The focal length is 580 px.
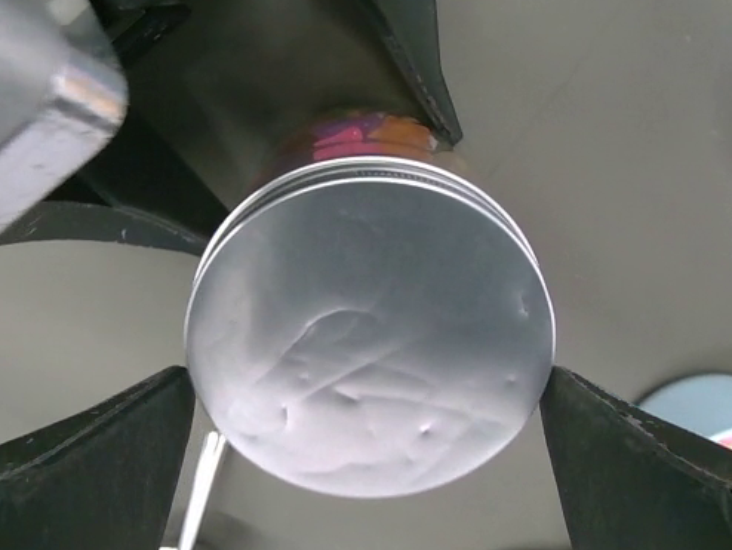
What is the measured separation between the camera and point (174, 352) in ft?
0.805

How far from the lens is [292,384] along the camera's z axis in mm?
130

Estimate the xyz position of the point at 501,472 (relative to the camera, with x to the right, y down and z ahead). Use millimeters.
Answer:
(65, 95, 273)

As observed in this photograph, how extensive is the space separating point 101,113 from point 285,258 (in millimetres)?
58

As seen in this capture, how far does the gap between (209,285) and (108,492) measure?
4.4 centimetres

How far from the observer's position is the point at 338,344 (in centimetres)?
12.6

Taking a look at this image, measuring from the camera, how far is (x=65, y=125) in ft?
0.207

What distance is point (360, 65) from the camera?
20.1 centimetres

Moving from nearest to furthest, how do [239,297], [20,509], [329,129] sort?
[20,509]
[239,297]
[329,129]

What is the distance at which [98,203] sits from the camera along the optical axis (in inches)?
5.85

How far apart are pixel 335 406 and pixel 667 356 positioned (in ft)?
0.590

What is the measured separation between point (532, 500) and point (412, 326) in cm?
19.9

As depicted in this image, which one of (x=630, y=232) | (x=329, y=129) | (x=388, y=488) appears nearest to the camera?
(x=388, y=488)

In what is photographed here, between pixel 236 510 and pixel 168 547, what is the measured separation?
0.113ft

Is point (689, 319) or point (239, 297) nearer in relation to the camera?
point (239, 297)

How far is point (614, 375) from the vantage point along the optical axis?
0.251 m

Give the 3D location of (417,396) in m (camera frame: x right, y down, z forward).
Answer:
(0.012, 0.028, 0.132)

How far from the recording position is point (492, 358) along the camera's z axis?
129 mm

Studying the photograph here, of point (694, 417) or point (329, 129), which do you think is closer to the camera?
point (329, 129)

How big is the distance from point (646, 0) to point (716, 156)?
6.3cm

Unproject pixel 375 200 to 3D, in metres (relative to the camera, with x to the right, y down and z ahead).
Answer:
(0.002, -0.015, 0.116)

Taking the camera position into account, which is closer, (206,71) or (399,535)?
(206,71)

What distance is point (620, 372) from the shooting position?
0.822 ft
